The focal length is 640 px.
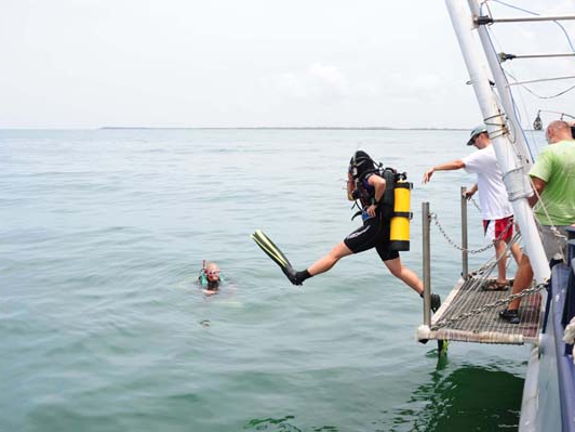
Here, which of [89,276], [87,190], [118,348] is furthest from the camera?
[87,190]

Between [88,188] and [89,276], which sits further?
[88,188]

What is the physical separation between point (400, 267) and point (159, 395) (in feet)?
10.1

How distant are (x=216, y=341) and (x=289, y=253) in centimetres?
699

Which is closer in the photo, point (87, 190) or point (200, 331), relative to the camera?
point (200, 331)

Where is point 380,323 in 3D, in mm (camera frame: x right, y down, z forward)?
(1464, 1675, 10001)

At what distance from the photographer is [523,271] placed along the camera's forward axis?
628cm

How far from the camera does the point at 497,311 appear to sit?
701cm

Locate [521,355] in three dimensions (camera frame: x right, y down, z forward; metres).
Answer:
(3.08, 1.83, 8.36)

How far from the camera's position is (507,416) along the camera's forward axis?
6.56 m

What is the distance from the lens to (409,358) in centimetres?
840

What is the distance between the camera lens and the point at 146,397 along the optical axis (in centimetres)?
721

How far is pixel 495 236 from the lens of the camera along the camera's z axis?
25.1 feet

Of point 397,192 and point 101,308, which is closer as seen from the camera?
point 397,192

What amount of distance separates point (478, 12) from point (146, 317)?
22.9 ft

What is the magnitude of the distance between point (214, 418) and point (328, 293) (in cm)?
537

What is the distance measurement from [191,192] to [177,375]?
25.2 metres

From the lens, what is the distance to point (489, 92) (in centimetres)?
586

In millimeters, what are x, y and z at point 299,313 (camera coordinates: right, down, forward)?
(207, 1620, 10670)

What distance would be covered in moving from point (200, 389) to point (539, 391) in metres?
3.98

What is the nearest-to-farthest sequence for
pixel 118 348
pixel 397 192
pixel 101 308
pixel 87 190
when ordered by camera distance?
1. pixel 397 192
2. pixel 118 348
3. pixel 101 308
4. pixel 87 190

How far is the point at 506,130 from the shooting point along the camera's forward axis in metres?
5.90

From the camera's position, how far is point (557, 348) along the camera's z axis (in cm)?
326
